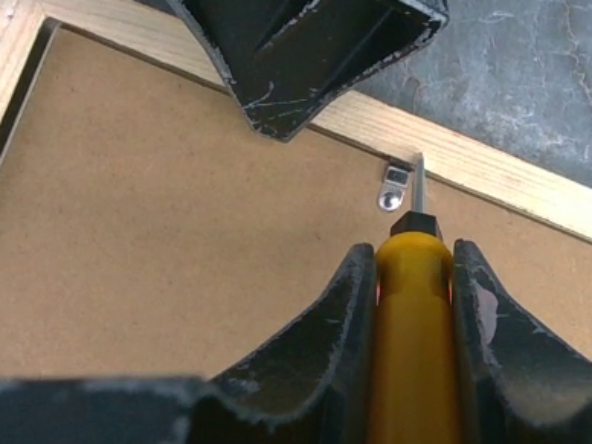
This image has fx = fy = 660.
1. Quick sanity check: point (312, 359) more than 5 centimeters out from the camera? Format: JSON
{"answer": true}
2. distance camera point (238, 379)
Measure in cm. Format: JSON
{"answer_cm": 8.0}
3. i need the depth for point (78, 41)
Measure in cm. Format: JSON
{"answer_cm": 22.8}
